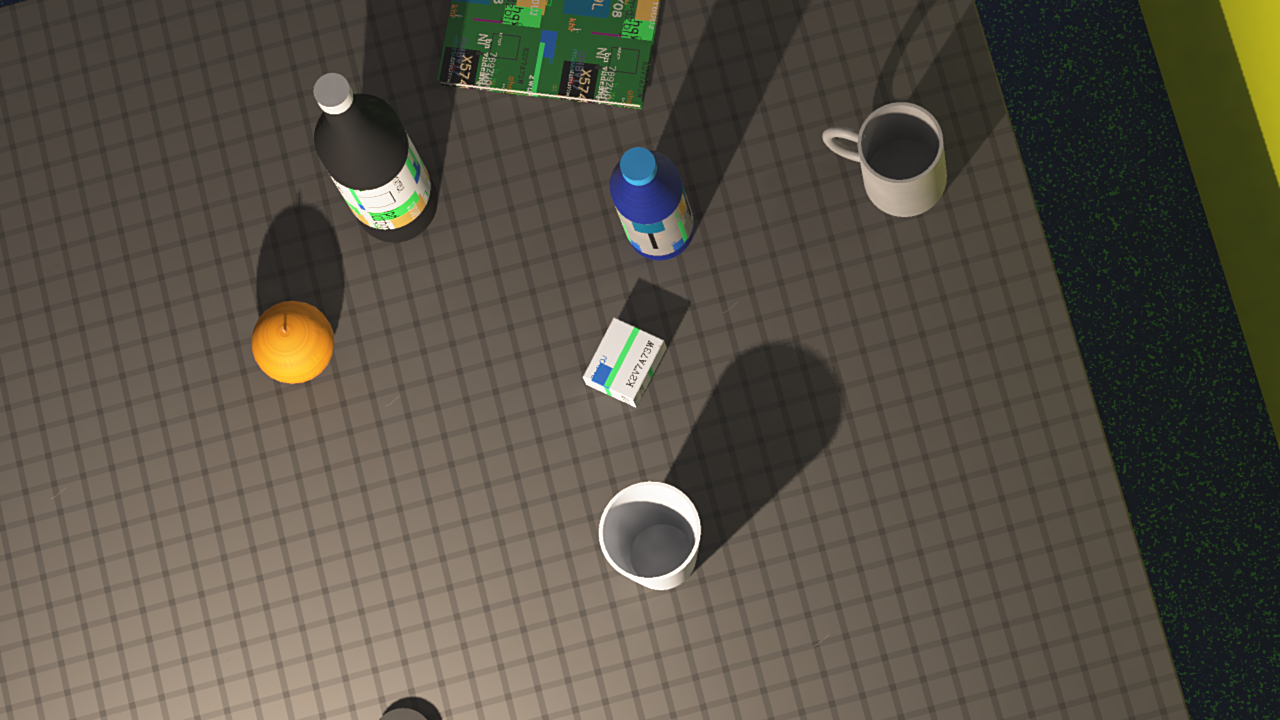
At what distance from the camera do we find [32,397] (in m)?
3.301

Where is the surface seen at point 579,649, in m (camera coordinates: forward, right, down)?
(3.181, -0.052, 0.251)

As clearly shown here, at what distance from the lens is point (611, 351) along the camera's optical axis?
3223 millimetres

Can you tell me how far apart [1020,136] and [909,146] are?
742 millimetres

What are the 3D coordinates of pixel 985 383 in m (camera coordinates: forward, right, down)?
(3.203, 0.302, 0.021)

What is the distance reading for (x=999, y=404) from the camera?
319.7 centimetres

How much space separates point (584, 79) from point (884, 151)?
28.0 centimetres

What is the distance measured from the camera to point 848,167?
3.271 meters

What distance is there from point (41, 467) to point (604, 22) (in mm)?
646

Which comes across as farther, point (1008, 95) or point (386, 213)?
point (1008, 95)

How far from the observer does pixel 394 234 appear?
129.05 inches

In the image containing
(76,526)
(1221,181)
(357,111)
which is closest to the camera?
(357,111)

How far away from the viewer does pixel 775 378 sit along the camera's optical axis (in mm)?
3226

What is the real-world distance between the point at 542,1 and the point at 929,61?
35.6 centimetres

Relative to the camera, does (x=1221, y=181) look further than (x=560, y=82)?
Yes

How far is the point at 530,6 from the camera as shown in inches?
131.31

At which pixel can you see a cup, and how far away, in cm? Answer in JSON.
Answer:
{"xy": [651, 534], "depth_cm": 319.7}

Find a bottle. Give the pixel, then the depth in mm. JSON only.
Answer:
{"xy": [652, 204], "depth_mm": 3138}

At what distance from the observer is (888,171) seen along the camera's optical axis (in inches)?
128.40
